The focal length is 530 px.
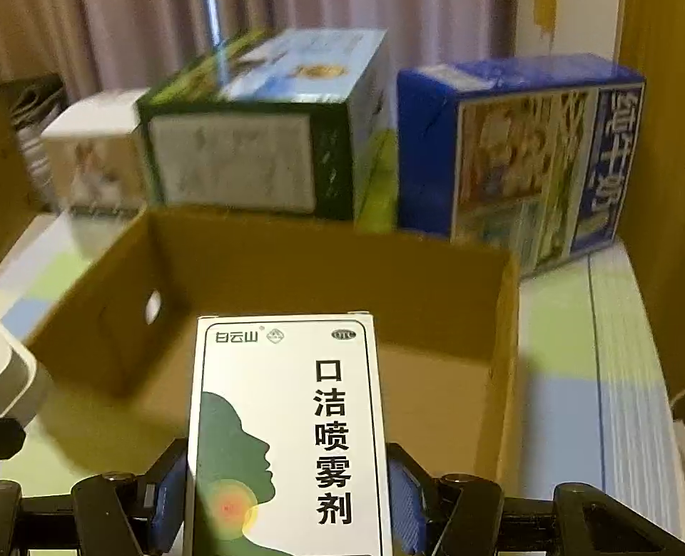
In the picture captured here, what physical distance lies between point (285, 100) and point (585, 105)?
0.299 metres

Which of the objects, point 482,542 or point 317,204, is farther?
point 317,204

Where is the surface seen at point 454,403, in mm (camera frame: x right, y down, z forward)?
(99, 109, 455)

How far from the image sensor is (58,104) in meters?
1.463

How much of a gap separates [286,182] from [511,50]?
111.1cm

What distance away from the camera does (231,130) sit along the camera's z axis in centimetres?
45.4

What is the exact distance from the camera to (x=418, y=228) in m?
0.535

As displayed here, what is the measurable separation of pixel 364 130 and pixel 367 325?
0.380m

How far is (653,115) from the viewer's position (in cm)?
57.1

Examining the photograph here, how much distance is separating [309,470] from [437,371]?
1.222 feet

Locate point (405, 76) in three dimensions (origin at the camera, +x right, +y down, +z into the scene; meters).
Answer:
(0.060, -0.184, 0.465)

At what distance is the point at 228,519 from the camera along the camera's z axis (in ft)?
0.383

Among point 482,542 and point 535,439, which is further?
point 535,439

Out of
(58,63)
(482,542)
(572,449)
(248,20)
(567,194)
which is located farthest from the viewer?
(58,63)

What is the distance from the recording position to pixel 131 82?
5.042 ft

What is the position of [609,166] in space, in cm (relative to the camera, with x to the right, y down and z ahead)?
(30.4, -13.0, 54.7)

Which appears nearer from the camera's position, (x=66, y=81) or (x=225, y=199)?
(x=225, y=199)

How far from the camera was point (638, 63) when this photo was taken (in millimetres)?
540

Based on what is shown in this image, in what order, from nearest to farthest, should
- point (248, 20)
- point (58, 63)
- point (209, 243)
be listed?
point (209, 243), point (248, 20), point (58, 63)

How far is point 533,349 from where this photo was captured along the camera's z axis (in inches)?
19.82

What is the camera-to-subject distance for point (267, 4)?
134.1 centimetres

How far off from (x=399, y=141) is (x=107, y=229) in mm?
353

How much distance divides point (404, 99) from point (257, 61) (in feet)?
0.532
